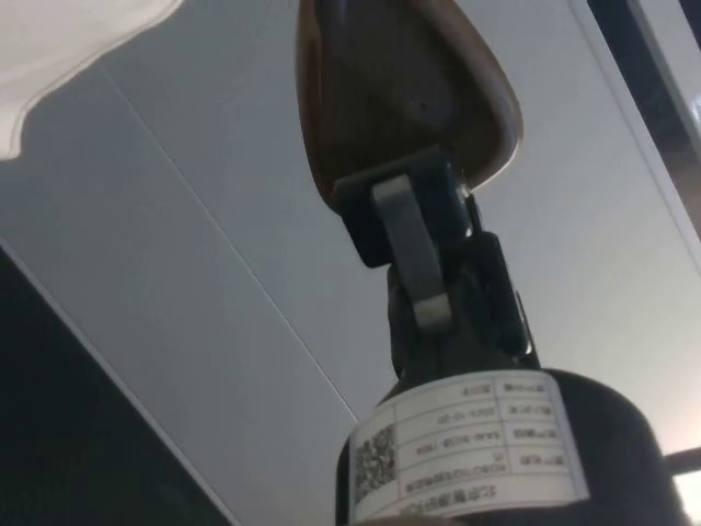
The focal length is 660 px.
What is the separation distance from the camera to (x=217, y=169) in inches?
55.81

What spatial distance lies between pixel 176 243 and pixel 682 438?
4.391 feet

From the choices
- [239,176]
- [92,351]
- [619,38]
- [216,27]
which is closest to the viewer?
[216,27]

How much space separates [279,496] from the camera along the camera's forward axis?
184.9cm

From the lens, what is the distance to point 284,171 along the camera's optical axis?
1.42 meters

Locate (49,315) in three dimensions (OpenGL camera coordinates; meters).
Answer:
(-0.704, -0.094, -1.562)

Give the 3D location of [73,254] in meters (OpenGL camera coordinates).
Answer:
(-0.623, 0.044, -1.500)

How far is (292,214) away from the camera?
1.47 m

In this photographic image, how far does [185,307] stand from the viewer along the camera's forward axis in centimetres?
157.1

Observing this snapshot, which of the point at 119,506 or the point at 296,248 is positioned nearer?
the point at 296,248

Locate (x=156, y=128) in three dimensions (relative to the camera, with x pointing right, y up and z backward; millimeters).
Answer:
(-403, 299, -1373)

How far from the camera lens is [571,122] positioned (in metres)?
1.38

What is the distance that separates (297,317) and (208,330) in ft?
0.71

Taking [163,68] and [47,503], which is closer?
[163,68]

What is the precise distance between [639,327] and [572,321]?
158mm

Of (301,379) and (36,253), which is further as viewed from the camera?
(301,379)

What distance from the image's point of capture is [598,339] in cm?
159.1

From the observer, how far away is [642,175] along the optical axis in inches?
56.41

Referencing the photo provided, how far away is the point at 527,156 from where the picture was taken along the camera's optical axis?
4.595 feet

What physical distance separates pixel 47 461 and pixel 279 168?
3.203ft

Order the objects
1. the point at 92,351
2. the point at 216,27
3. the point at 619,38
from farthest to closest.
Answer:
the point at 619,38 > the point at 92,351 > the point at 216,27

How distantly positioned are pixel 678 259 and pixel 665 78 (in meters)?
0.62

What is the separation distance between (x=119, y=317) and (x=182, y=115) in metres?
0.52
